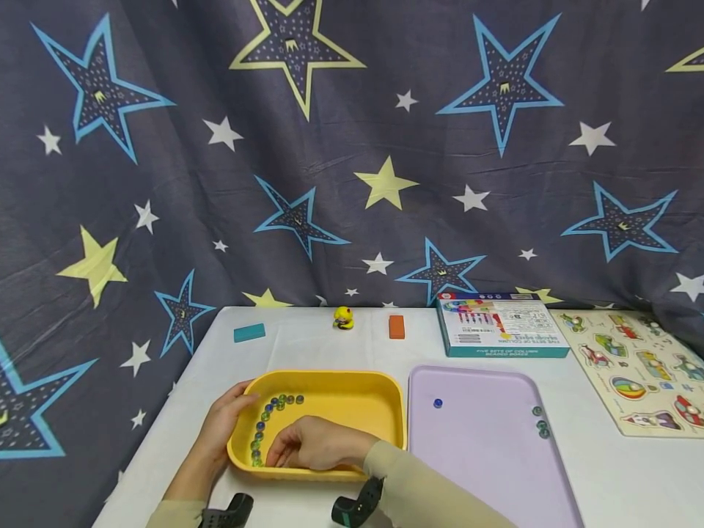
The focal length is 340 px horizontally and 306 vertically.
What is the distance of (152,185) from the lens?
1.901 ft

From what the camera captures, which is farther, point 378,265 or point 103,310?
point 378,265

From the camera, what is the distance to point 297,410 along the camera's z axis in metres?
0.572

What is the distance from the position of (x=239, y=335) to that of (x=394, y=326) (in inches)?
12.61

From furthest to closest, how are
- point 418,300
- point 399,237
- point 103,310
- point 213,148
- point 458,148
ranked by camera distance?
point 418,300, point 399,237, point 213,148, point 458,148, point 103,310

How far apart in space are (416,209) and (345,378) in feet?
1.157

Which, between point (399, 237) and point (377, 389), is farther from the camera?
point (399, 237)

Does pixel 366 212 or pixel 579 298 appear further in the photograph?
pixel 579 298

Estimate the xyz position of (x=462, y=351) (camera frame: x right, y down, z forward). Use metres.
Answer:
(0.208, 0.182, 0.637)

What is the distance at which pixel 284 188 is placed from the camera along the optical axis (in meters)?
0.598

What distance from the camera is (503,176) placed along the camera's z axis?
546mm

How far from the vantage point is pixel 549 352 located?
61.6cm

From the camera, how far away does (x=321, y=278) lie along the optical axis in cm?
72.9

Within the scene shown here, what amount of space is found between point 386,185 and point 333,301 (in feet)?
1.038

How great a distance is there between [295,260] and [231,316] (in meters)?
0.202

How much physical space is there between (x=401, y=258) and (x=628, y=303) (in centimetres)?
49.7

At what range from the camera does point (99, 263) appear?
448 millimetres

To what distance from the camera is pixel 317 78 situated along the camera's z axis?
503 millimetres

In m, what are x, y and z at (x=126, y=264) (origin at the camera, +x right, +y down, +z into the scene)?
(-0.323, 0.001, 0.508)

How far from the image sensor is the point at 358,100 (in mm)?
517

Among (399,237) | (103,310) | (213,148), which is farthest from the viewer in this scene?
(399,237)

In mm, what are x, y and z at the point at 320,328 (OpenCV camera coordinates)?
(-67, 151, 725)

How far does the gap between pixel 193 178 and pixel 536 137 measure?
0.578 m
